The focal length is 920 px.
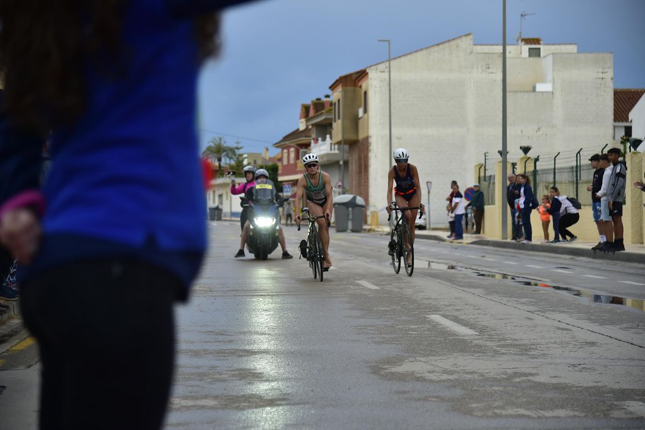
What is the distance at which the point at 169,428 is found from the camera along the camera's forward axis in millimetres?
4820

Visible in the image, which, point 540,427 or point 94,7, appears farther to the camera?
point 540,427

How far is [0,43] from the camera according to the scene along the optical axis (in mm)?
1959

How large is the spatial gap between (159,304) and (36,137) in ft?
1.72

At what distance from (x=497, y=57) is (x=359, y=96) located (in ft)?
33.8

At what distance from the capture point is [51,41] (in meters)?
1.89

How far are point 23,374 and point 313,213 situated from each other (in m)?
8.01

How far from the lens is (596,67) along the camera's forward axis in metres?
54.2

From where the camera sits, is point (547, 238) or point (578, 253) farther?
point (547, 238)

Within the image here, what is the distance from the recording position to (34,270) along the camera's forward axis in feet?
6.22

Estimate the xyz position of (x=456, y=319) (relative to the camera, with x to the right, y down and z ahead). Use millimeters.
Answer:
(1340, 1050, 9219)

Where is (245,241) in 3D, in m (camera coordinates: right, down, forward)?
(-1.67, 0.57, 19.97)

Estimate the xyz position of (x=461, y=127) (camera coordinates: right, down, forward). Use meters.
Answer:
(8.23, -5.17, 54.56)

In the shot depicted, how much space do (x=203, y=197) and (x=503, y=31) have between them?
30172 millimetres

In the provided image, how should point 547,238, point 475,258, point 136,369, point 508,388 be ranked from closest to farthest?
1. point 136,369
2. point 508,388
3. point 475,258
4. point 547,238

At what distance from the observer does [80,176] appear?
1.92 m

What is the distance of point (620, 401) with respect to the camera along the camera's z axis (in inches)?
212

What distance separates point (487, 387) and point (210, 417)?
5.98ft

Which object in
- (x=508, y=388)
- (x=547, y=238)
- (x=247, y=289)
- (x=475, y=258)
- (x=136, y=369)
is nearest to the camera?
(x=136, y=369)

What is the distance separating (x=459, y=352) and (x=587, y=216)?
21932mm

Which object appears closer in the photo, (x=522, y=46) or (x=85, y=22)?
(x=85, y=22)

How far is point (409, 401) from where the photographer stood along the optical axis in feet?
17.7

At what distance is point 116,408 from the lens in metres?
1.85
